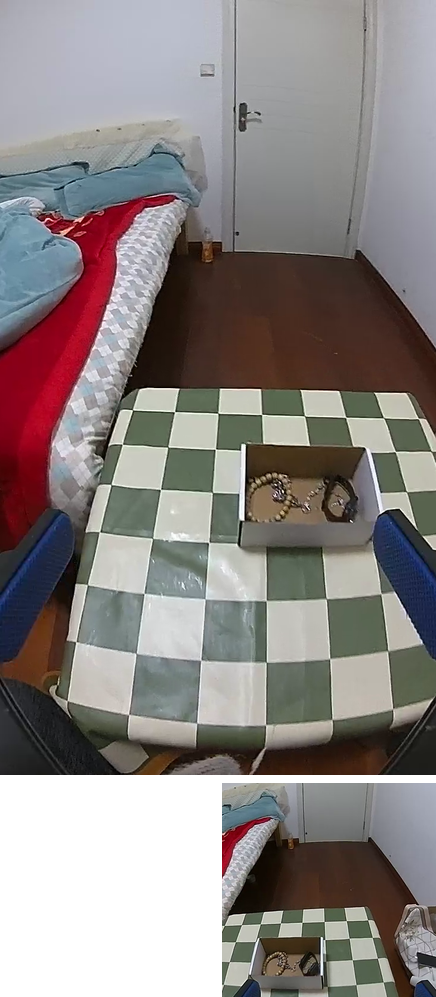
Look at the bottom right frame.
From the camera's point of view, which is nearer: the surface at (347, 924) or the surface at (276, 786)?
surface at (347, 924)

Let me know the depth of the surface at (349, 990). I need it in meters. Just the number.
0.42

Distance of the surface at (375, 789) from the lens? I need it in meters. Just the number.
2.10

